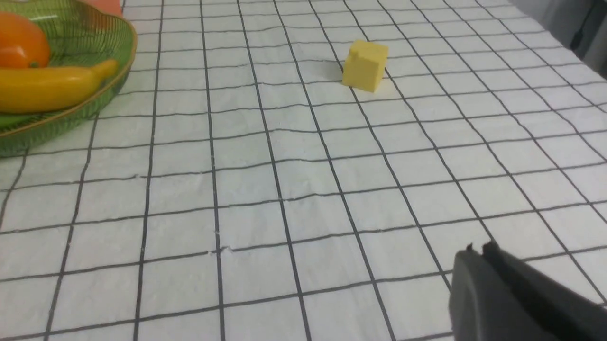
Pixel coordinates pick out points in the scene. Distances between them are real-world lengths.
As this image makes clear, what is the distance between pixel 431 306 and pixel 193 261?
0.507 feet

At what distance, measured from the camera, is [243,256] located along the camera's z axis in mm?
288

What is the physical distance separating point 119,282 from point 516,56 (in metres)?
0.48

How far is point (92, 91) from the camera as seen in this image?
391mm

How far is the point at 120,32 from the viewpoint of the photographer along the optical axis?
43.2 centimetres

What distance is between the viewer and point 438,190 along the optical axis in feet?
1.12

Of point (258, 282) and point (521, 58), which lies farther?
point (521, 58)

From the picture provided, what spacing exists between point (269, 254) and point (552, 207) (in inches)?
8.56

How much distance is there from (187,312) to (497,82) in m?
0.39

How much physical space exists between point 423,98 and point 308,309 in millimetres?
261

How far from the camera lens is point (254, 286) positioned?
0.27 meters

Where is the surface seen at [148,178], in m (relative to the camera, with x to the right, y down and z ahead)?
(-0.128, 0.000, 0.337)

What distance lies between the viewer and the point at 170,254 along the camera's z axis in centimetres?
28.8

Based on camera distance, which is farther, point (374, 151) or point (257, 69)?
point (257, 69)

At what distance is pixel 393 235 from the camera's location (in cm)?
30.6

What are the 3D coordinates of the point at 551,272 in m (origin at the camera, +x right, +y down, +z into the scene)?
(0.158, 0.062, 0.286)

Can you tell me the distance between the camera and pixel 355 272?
28.2cm

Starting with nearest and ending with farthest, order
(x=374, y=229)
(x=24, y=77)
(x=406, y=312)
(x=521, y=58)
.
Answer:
(x=406, y=312), (x=374, y=229), (x=24, y=77), (x=521, y=58)

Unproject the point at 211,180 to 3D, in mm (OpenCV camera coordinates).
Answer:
(-80, 1, 339)

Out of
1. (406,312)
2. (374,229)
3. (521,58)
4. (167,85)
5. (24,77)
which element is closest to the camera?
(406,312)

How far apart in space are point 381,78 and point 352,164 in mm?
130

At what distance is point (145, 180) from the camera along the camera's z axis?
1.101 ft

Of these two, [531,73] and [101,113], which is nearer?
[101,113]
